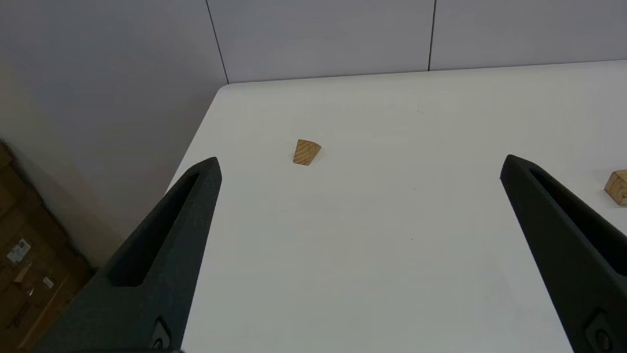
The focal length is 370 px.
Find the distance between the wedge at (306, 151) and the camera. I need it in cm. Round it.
53 centimetres or so.
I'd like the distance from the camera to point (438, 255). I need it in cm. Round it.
I'd estimate 38 centimetres.
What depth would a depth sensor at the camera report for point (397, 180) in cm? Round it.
Approximately 48 centimetres.
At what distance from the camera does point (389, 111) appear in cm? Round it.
I'd estimate 62 centimetres.
